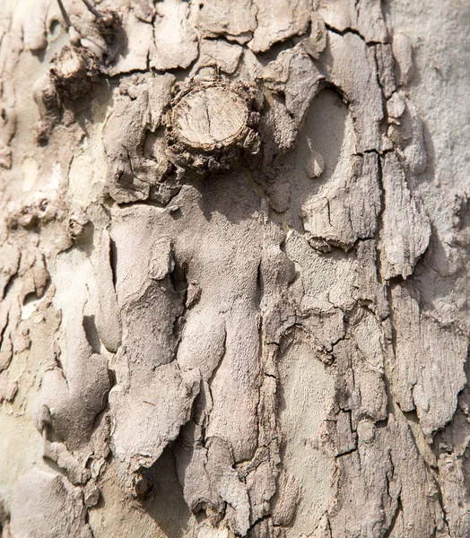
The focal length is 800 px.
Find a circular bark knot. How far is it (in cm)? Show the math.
Location: (213, 125)
Edges: (170, 151), (258, 99)
Apparent size = √((258 - 170)² + (151 - 99)²) = 102 px
Actual size ≈ 5.5 cm
Distance from the camera = focal length · actual size / apparent size = 800 · 5.5 / 102 = 43.1 cm
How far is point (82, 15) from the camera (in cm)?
48.9
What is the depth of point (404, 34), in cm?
47.8
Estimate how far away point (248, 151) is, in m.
0.434
